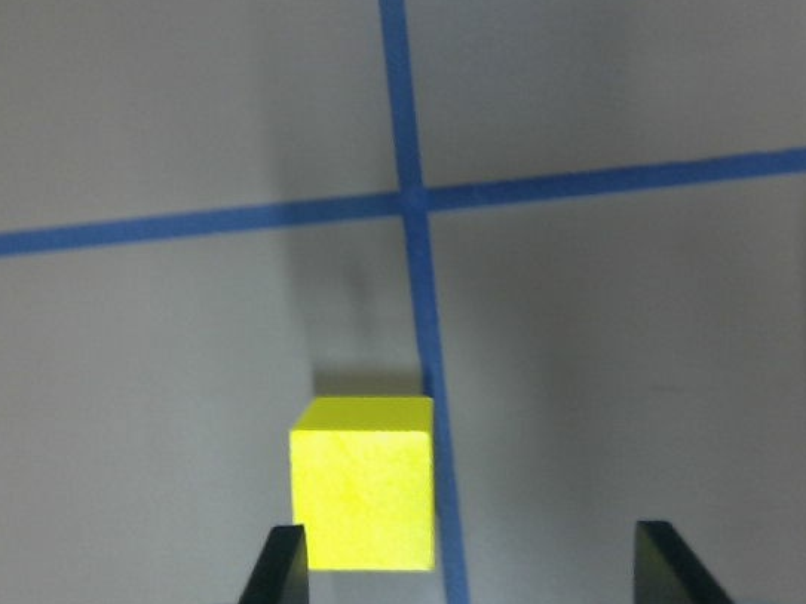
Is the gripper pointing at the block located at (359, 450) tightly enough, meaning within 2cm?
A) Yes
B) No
B
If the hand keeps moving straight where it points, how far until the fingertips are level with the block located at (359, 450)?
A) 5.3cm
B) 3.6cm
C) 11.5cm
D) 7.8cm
D
